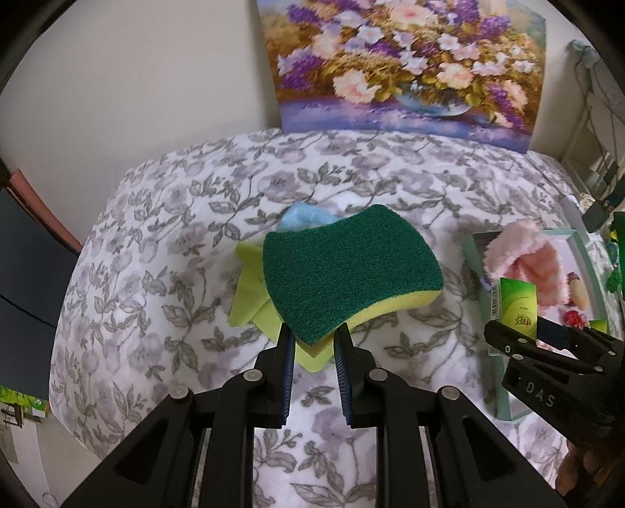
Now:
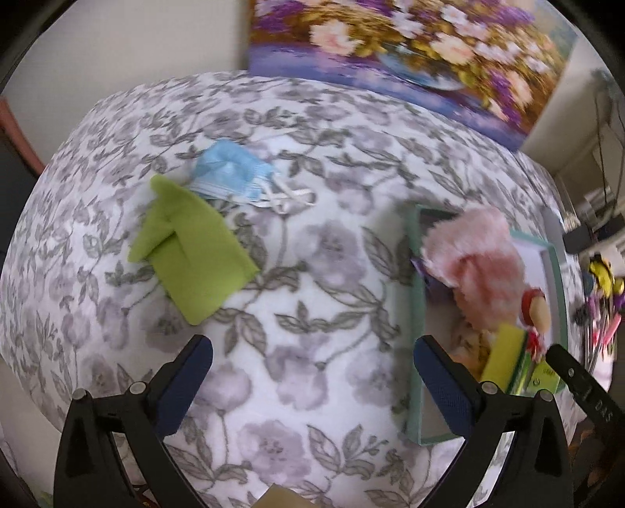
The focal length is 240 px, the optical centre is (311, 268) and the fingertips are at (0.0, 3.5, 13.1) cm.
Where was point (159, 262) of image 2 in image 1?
[263, 322]
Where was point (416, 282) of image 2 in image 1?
[482, 296]
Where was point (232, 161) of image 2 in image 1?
[314, 222]
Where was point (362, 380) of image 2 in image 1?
[459, 383]
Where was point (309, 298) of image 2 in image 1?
[407, 328]
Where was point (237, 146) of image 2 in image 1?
[313, 208]
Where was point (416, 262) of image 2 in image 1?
[483, 279]
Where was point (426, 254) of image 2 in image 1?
[489, 270]
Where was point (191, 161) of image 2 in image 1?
[268, 225]
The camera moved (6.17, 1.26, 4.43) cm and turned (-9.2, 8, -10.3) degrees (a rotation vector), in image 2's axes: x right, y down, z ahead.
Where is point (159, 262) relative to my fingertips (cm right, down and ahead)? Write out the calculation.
Same point in image 1: (263, 322)
Lens distortion: too large to triangulate
Depth: about 21.0 cm
Right of the camera: about -15.5 cm
Down from the camera: about -0.7 cm
Offset = (right, down, depth) - fingertips = (-15.5, -0.7, 21.0) - (0.0, 3.5, 13.1) = (-15.5, -4.2, 7.9) cm
Between the fingers? no
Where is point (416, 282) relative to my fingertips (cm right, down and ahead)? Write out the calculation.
Same point in image 1: (482, 296)
Lens distortion: too large to triangulate
Depth: about 20.8 cm
Right of the camera: about 9.8 cm
Down from the camera: about 1.3 cm
Offset = (right, down, depth) - fingertips = (9.8, 1.3, 20.8) - (0.0, 3.5, 13.1) = (9.8, -2.2, 7.7) cm
Between the fingers? no
